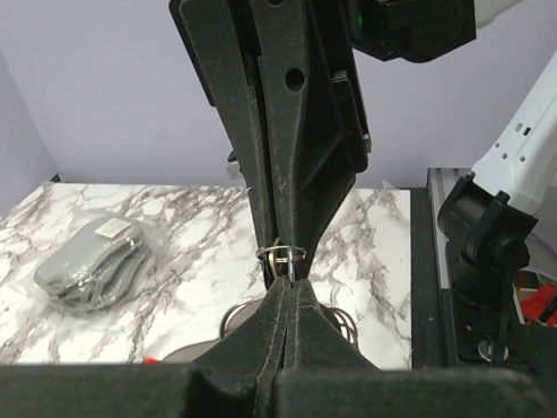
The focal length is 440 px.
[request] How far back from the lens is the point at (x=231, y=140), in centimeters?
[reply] 18.6 cm
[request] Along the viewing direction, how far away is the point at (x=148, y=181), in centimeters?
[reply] 91.8 cm
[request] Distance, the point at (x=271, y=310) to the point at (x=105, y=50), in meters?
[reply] 0.787 m
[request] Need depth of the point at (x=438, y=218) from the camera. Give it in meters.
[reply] 0.469 m
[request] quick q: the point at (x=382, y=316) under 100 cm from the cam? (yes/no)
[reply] yes
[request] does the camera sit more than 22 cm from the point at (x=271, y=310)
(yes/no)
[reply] no
